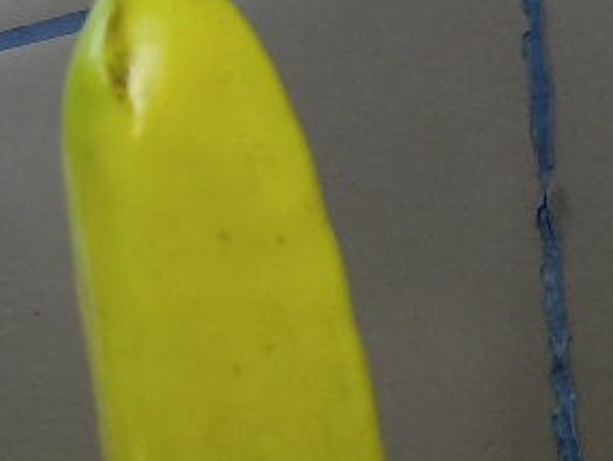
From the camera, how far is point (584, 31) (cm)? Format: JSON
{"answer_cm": 38.4}

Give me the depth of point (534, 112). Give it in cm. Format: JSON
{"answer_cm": 38.8}

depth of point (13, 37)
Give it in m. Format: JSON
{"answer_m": 0.491}

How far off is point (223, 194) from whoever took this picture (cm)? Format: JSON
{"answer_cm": 12.8}

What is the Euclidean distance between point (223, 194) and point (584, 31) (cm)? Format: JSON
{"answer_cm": 28.8}

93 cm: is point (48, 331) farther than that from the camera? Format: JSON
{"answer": false}

